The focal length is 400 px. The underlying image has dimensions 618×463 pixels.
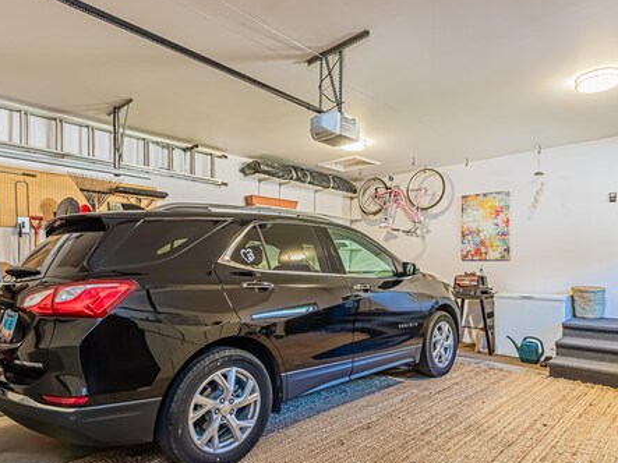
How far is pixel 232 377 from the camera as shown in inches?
89.9

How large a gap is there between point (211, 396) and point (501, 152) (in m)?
5.22

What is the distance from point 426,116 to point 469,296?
256 centimetres

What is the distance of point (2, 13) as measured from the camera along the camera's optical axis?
9.15ft

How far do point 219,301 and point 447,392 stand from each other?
2235 mm

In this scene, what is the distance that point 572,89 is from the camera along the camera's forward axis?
352 centimetres

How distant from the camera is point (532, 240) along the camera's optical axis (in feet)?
17.9

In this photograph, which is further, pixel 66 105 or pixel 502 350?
pixel 502 350

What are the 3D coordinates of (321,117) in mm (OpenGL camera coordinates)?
(121, 935, -3414)

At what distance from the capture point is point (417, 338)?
3.55 meters

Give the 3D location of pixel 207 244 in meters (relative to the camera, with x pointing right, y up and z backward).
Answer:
(-0.57, -0.08, -2.39)

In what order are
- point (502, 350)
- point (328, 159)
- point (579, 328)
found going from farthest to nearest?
1. point (328, 159)
2. point (502, 350)
3. point (579, 328)

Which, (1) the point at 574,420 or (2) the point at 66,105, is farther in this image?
(2) the point at 66,105

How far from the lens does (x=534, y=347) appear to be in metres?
4.47

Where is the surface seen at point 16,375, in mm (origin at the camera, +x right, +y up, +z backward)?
(-1398, -703, -2068)

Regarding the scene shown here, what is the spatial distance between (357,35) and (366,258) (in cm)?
167

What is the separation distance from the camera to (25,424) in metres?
2.04

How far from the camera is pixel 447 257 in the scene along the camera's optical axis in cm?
646

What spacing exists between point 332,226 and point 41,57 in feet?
8.24

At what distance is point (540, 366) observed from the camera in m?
4.37

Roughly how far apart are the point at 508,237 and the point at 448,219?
105 cm

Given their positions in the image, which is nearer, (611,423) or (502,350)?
(611,423)

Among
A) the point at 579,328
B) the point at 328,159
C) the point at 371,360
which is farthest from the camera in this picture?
the point at 328,159
